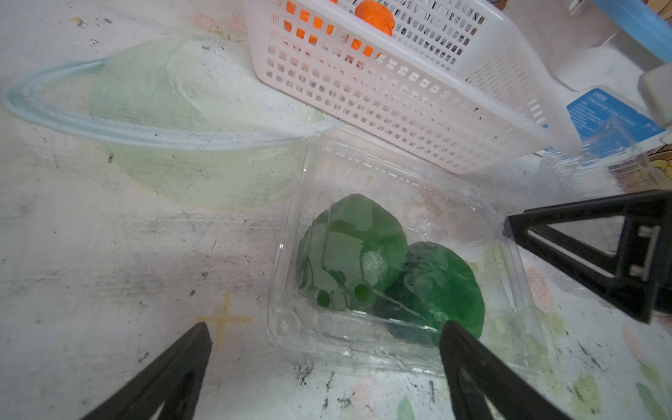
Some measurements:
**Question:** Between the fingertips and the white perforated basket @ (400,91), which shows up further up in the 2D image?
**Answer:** the white perforated basket @ (400,91)

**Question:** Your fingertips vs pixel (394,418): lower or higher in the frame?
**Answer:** higher

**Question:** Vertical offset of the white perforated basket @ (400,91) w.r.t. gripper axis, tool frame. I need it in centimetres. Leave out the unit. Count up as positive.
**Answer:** +7.7

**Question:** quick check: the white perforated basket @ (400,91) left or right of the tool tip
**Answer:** right

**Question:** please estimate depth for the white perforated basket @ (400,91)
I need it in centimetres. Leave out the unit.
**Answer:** 20.6

